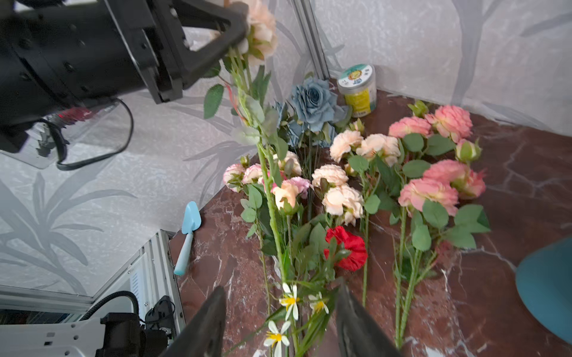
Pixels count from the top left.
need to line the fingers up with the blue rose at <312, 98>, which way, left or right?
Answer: right
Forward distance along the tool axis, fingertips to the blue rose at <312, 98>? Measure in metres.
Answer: around 0.377 m
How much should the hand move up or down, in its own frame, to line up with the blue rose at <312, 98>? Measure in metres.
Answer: 0.043 m up
